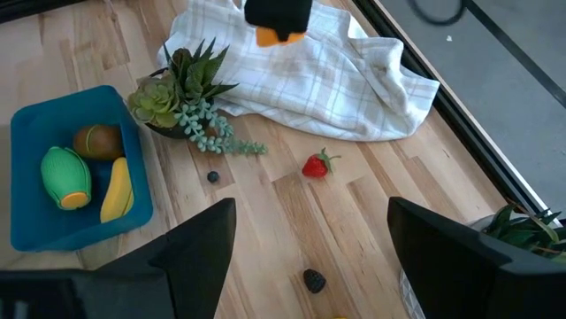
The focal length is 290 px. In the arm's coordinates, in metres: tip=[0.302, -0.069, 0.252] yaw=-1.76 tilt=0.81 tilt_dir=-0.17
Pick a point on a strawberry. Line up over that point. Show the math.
Strawberry: at (317, 165)
Where the gripper would land: (302, 270)
Gap right in the image ~ 0.020 m
Gap up in the image ~ 0.127 m
Image right, in the arm's axes = (cos(yaw), sin(yaw)) = (cos(-1.76), sin(-1.76)) = (-0.188, -0.982)
Image up, in the arm's axes = (-sin(yaw), cos(yaw)) = (0.982, -0.188)
Move = gap right * image right + gap up * image up = 0.020 * (-0.188, -0.982) + 0.127 * (0.982, -0.188) = (0.121, -0.044) m
Goal = tip + move = (0.302, -0.069) + (0.121, -0.044) = (0.423, -0.113) m
Length of the move = sqrt(0.121**2 + (-0.044)**2) = 0.129 m
Lined up already (within 0.02 m)? 0.129 >= 0.02, so no
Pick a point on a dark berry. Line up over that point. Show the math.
Dark berry: at (313, 282)
Where the gripper would land: (302, 270)
Gap right in the image ~ 0.013 m
Gap up in the image ~ -0.013 m
Image right, in the arm's axes = (cos(yaw), sin(yaw)) = (cos(-1.76), sin(-1.76)) = (-0.188, -0.982)
Image up, in the arm's axes = (-sin(yaw), cos(yaw)) = (0.982, -0.188)
Move = gap right * image right + gap up * image up = 0.013 * (-0.188, -0.982) + (-0.013) * (0.982, -0.188) = (-0.015, -0.010) m
Goal = tip + move = (0.302, -0.069) + (-0.015, -0.010) = (0.287, -0.079) m
Length of the move = sqrt((-0.015)**2 + (-0.010)**2) = 0.018 m
Lined up already (within 0.02 m)? 0.018 < 0.02, so yes
